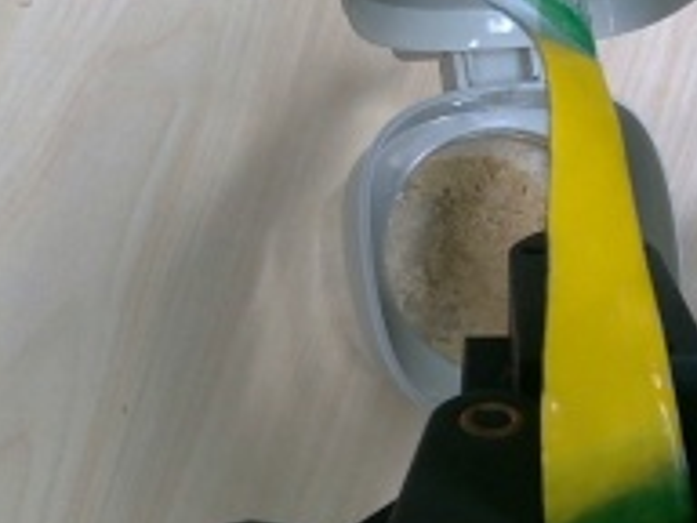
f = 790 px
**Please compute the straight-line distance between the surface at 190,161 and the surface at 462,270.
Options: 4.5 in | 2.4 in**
4.5 in

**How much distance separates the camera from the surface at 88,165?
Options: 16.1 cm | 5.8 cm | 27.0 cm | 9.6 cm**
27.0 cm

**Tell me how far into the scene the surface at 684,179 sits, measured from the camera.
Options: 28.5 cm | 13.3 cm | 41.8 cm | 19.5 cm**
28.5 cm

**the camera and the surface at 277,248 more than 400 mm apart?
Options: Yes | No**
No

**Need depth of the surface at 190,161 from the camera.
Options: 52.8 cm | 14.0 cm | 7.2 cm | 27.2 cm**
27.2 cm

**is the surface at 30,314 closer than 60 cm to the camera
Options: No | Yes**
Yes

